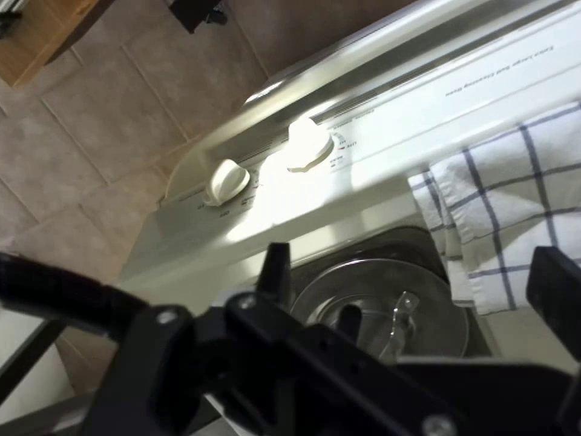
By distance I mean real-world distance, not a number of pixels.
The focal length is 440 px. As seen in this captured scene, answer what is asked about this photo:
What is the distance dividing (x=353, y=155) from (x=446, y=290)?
0.150 m

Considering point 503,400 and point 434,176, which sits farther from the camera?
point 434,176

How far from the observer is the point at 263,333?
10.0 centimetres

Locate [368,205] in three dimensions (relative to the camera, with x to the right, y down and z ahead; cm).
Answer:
(6.3, -1.0, 35.7)

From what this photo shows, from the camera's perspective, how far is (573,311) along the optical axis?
12.3 centimetres

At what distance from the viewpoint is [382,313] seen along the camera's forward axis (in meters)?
0.417

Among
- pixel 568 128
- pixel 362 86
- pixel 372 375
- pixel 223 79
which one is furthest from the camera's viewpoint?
pixel 223 79

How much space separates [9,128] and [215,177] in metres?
1.547

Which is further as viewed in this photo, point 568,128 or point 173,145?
point 173,145

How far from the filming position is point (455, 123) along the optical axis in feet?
1.092

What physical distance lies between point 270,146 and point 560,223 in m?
0.283

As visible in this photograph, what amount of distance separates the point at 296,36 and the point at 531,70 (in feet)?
3.598

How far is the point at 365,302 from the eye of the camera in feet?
1.355

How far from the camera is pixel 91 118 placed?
1.568m

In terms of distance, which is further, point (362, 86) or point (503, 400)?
point (362, 86)

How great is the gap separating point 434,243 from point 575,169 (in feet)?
0.390

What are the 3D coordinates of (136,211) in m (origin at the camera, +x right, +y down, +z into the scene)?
(-0.581, -0.026, 1.741)

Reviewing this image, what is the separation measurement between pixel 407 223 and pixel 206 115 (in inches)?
48.66

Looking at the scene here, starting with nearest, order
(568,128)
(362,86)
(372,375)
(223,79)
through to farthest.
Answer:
1. (372,375)
2. (568,128)
3. (362,86)
4. (223,79)

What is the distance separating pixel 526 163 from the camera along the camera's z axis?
0.306 meters

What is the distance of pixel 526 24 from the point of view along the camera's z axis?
37.6 centimetres

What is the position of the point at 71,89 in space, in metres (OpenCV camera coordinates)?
(-0.715, -0.420, 1.524)

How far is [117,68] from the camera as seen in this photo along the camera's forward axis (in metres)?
1.453
